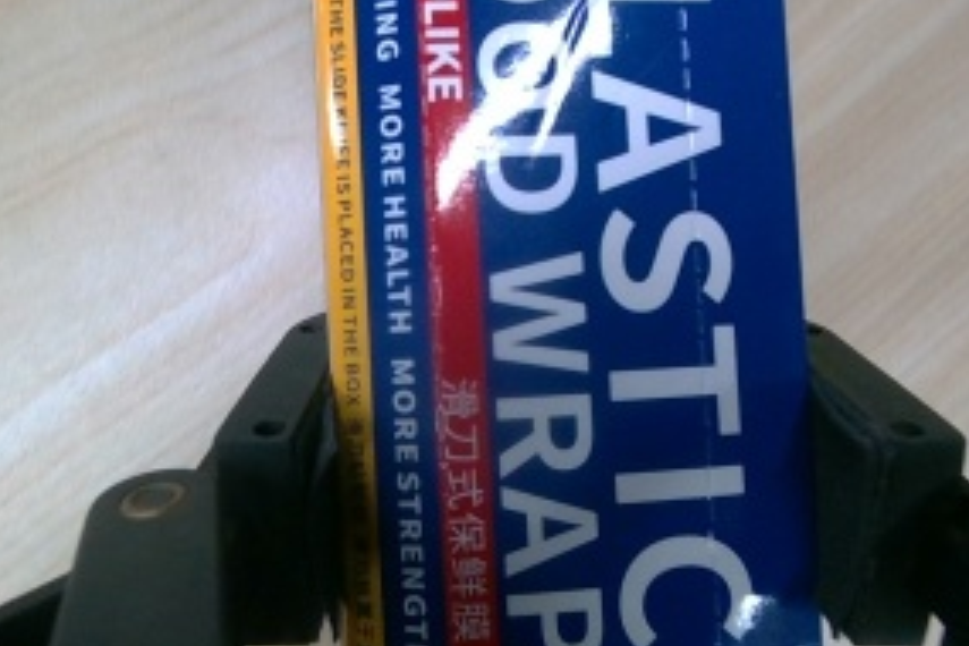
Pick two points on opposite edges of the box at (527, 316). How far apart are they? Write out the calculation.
Real size: about 5.0 cm
Edge pixels: (332, 326), (801, 302)
Apparent size = sqrt((801 - 332)^2 + (326 - 302)^2) = 470 px
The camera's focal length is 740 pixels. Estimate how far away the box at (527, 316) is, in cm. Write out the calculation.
Distance from the camera = focal length * real size / apparent size = 740 * 5.0 / 470 = 7.9 cm
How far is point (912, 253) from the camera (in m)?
0.144
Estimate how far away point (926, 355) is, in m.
0.144
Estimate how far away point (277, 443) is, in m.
0.069
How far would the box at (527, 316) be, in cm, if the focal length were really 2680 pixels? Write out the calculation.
Distance from the camera = focal length * real size / apparent size = 2680 * 5.0 / 470 = 28.5 cm
